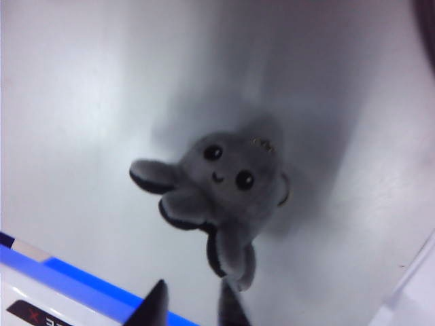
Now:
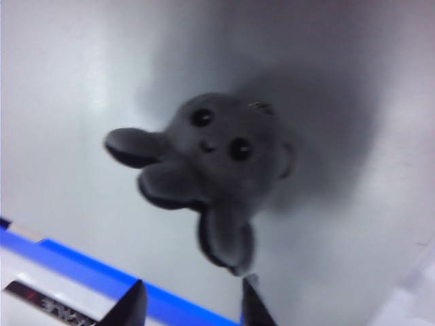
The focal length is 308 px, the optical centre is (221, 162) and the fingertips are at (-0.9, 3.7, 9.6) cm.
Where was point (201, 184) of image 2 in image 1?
[211, 209]
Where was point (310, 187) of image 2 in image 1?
[304, 214]
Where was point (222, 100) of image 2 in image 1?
[230, 138]
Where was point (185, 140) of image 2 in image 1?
[198, 171]
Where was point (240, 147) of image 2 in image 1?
[245, 178]
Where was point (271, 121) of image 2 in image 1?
[271, 157]
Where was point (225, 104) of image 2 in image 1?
[233, 141]
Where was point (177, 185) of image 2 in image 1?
[192, 209]
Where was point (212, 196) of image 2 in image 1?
[220, 219]
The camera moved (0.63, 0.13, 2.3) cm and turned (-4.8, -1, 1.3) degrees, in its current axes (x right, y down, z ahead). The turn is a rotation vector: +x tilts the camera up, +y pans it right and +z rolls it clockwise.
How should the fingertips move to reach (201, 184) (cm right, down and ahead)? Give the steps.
Same point in image 1: (211, 209)
Lens distortion: small
Without the rotation = (211, 209) rotated by (4.8, 1, -1.3) degrees = (217, 183)
Shift in x = 217 − 201 = 16 px
Pixels from centre = 217 − 221 = -4 px
Depth = (focal length × move right − pixels from centre × move ahead) ÷ shift = (308 × 0.63 − (-4) × 2.3) ÷ 16 = (194.04 − (-9.2)) ÷ 16 = 203.24 ÷ 16 = 12.7 cm
Right of the camera = (x − centre x) × depth ÷ focal length = (201 − 221) × 12.7 ÷ 308 = -0.8 cm
Down from the camera = (y − centre y) × depth ÷ focal length = (184 − 162) × 12.7 ÷ 308 = 0.9 cm
From the fingertips = (right, down, depth) − fingertips = (-0.8, 0.9, 12.7) − (-0.9, 3.7, 9.6) = (0.1, -2.8, 3.1) cm
Between the fingers? no
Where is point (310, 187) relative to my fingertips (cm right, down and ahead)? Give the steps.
Same point in image 1: (304, 214)
Lens distortion: small
Without the rotation = (304, 214) rotated by (4.8, 1, -1.3) degrees = (310, 186)
Shift in y = 186 − 187 = -1 px, too small to triangulate
Depth by eye ≈ 16.1 cm
Right of the camera = (x − centre x) × depth ÷ focal length = (310 − 221) × 16.1 ÷ 308 = 4.7 cm
Down from the camera = (y − centre y) × depth ÷ focal length = (187 − 162) × 16.1 ÷ 308 = 1.3 cm
From the fingertips = (right, down, depth) − fingertips = (4.7, 1.3, 16.1) − (-0.9, 3.7, 9.6) = (5.6, -2.4, 6.5) cm
Between the fingers? no
